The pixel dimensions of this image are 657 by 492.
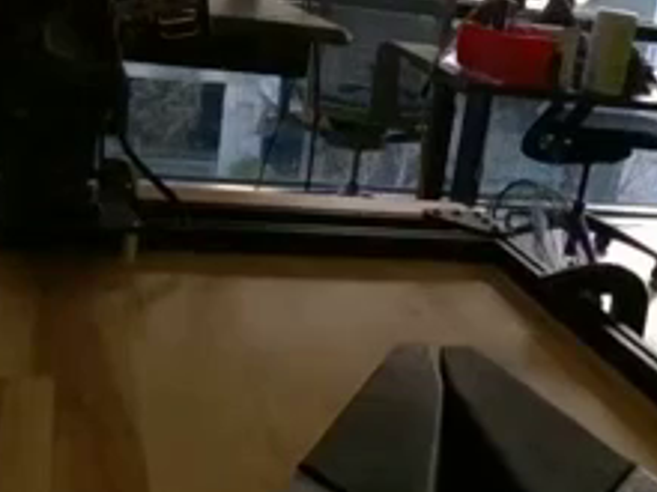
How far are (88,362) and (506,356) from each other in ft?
0.90

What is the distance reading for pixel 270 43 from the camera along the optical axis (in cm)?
113.5

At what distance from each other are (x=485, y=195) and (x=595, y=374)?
10.190ft

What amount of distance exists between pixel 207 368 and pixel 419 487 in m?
0.52

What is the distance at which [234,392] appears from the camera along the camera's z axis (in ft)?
1.83

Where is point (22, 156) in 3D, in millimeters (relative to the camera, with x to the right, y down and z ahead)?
(-229, -67, 726)

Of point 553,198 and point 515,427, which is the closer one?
point 515,427

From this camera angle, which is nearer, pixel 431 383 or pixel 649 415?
pixel 431 383

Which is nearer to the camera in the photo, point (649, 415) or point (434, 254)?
point (649, 415)

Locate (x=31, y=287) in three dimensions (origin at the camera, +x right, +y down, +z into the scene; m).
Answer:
(-0.201, 0.028, 0.661)

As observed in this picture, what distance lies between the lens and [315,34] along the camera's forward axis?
1.14 meters

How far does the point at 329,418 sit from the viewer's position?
540 millimetres

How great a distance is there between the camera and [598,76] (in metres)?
2.54

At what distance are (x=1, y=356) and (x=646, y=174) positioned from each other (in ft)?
12.52

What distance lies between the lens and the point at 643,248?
3570mm

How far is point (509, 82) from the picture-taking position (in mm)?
2491

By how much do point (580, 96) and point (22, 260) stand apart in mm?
2078

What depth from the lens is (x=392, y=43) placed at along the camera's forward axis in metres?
3.15

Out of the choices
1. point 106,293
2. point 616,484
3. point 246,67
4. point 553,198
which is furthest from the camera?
point 553,198

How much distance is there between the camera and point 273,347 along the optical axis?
2.041 ft

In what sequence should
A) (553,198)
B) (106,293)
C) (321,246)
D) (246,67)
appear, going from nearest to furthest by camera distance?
1. (106,293)
2. (321,246)
3. (246,67)
4. (553,198)

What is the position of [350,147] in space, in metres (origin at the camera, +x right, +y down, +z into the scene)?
(0.080, -0.340, 3.330)

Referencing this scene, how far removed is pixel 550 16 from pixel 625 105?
493 mm
